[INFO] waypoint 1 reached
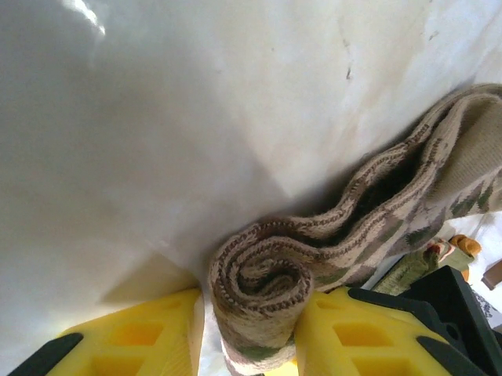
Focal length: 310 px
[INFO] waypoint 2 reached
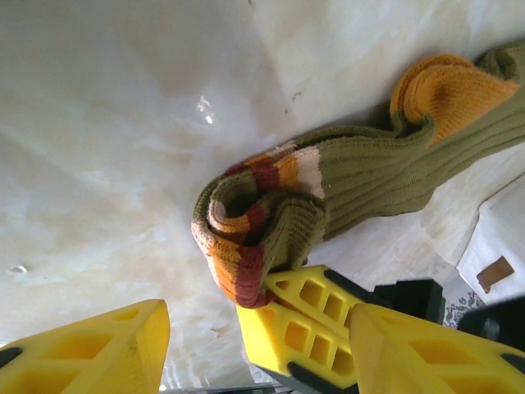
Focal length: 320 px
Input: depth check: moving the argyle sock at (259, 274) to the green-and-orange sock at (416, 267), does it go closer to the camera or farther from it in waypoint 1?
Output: Farther.
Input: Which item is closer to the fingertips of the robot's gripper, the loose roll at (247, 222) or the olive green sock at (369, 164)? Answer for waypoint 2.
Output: The loose roll.
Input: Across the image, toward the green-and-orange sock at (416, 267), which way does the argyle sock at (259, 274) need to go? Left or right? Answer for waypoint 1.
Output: Right.
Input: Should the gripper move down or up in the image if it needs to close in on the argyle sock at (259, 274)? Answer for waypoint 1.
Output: Up.
